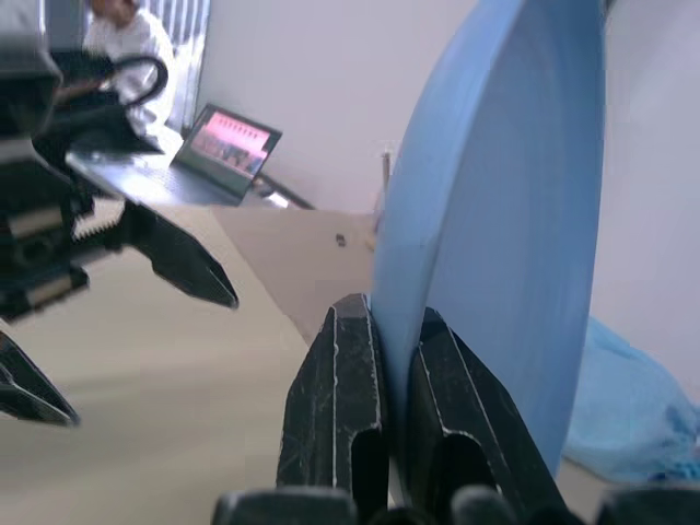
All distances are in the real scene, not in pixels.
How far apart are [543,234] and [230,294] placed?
5.86 inches

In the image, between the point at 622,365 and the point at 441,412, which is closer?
the point at 441,412

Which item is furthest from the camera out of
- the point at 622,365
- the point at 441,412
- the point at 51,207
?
the point at 622,365

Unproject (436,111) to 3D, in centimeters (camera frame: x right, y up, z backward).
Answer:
(1.6, 2.6, -7.3)

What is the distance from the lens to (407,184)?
7.3 cm

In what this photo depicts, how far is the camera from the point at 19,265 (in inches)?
6.79

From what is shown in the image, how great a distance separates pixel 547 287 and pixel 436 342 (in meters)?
0.14

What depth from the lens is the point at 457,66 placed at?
0.241 ft

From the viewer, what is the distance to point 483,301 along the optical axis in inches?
6.39

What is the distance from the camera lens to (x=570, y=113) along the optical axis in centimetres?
16.7

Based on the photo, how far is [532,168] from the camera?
6.75 inches

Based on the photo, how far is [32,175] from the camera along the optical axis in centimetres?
16.1

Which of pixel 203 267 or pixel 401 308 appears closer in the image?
pixel 401 308

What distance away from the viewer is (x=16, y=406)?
0.17 m

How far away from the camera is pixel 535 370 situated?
0.19 meters

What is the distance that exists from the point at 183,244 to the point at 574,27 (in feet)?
0.61

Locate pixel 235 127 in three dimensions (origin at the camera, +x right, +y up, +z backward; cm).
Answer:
(-27.7, 34.5, -109.6)

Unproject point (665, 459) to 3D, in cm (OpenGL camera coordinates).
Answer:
(32.1, -19.7, -42.5)

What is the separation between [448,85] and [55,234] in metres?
0.18

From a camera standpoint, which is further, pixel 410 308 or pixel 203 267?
pixel 203 267

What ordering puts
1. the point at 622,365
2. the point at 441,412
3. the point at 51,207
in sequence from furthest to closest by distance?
1. the point at 622,365
2. the point at 51,207
3. the point at 441,412

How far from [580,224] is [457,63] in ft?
0.48

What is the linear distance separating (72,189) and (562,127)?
0.20 meters
